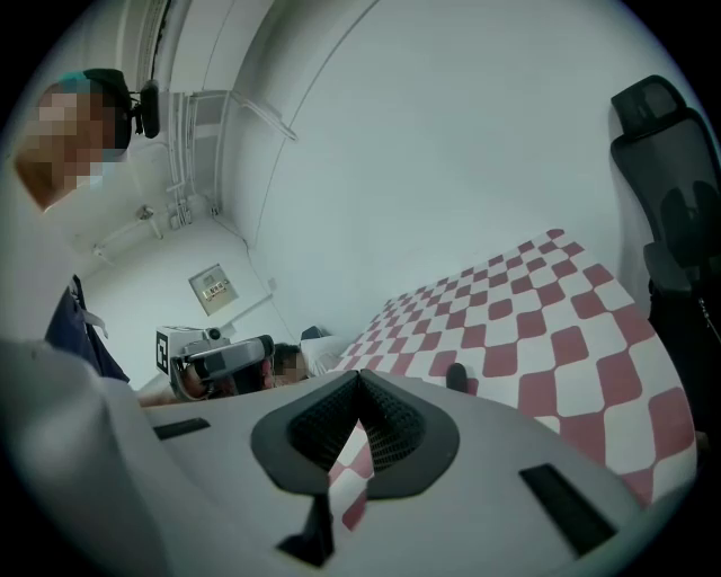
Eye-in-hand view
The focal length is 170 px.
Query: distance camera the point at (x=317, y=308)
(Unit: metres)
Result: 1.81 m from the camera.
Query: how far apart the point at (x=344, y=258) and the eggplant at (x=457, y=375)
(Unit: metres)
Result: Around 1.02 m, point to point.
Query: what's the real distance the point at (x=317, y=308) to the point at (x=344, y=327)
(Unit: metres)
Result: Around 0.38 m, point to point.
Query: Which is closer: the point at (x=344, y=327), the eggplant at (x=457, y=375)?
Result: The nearer one is the eggplant at (x=457, y=375).
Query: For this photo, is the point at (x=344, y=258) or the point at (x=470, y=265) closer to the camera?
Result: That would be the point at (x=470, y=265).
